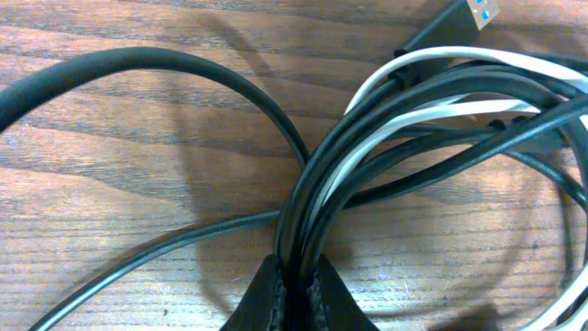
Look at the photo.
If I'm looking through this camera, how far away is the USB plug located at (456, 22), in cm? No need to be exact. 10 centimeters from the camera.
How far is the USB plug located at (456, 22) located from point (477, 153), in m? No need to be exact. Roughly 0.05 meters in a straight line.
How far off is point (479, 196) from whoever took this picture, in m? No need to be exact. 0.11 meters or so.
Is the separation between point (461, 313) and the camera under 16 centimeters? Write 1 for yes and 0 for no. 1
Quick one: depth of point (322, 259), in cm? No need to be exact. Its depth is about 9 centimeters.
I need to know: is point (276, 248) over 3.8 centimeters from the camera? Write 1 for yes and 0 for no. 1
